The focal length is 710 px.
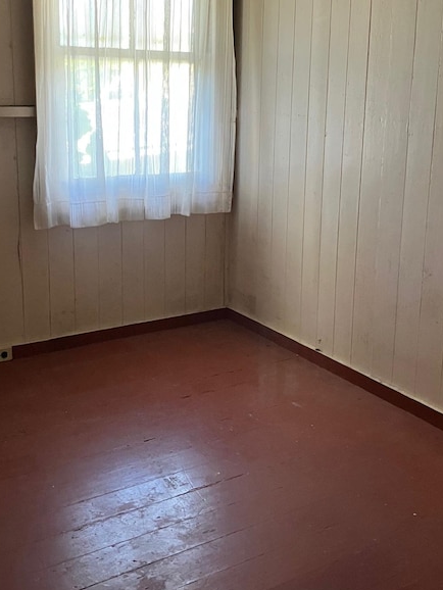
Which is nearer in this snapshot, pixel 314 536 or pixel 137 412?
pixel 314 536

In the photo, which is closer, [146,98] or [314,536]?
[314,536]

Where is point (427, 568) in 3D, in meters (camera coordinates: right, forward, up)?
(0.62, 2.20, -0.82)

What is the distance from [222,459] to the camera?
2778 millimetres

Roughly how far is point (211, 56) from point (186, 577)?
263 cm

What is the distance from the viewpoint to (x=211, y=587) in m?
2.10

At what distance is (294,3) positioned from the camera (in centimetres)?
343

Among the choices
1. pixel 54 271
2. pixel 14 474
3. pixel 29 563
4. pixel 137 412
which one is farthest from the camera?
pixel 54 271

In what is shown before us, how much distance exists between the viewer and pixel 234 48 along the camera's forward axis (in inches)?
151

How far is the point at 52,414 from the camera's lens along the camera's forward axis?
10.2 ft

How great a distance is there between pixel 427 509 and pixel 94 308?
2098mm

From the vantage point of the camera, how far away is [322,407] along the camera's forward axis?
3.20 m

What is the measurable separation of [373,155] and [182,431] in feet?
4.83

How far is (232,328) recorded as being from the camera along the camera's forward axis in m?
4.21

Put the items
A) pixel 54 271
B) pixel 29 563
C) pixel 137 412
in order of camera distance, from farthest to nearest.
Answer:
1. pixel 54 271
2. pixel 137 412
3. pixel 29 563

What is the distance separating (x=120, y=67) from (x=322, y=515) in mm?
2292

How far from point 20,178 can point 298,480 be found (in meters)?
2.00

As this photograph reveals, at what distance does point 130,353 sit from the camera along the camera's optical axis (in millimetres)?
3797

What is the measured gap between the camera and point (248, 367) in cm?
363

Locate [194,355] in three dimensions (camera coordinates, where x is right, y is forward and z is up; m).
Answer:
(-0.14, 3.78, -0.32)

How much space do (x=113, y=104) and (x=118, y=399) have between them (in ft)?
4.75

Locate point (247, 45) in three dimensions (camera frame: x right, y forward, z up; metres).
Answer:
(0.14, 3.81, 1.38)
